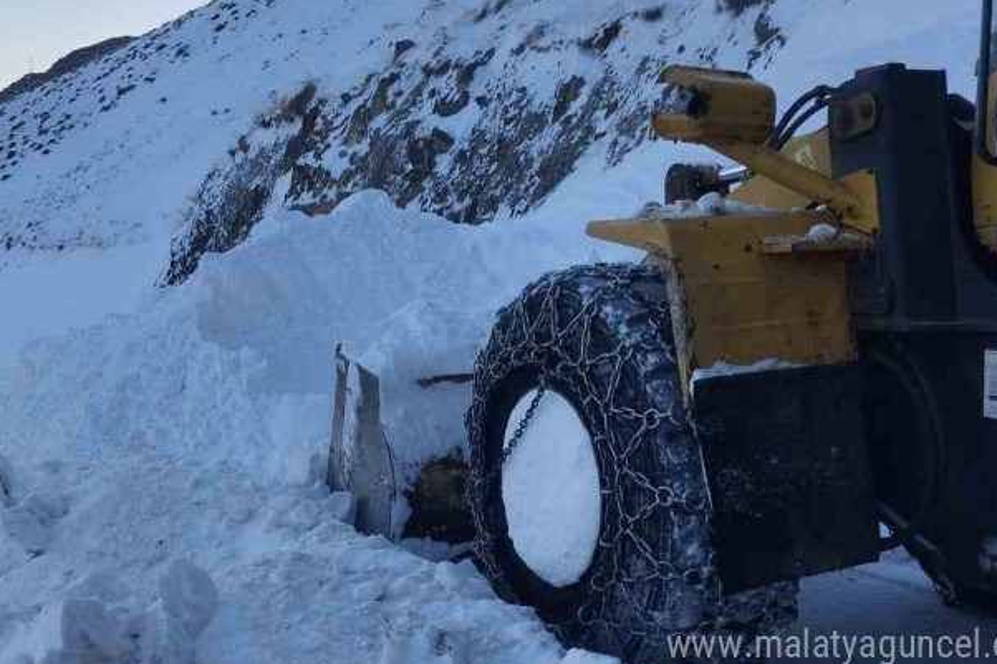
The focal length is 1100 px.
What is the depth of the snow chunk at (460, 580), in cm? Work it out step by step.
Opposite edges: (433, 574), (494, 593)
Actual span ≈ 23.4 cm
Span in pixels = √((494 - 433)² + (593 - 574)²) = 64 px
Depth = focal length · actual span / span in pixels = 1100 · 23.4 / 64 = 402.2 cm
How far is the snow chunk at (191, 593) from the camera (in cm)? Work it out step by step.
Opposite edges: (161, 569), (212, 618)
Actual span ≈ 25.8 cm
Span in pixels = √((212 - 161)² + (618 - 569)²) = 71 px
Depth = focal length · actual span / span in pixels = 1100 · 25.8 / 71 = 399.7 cm
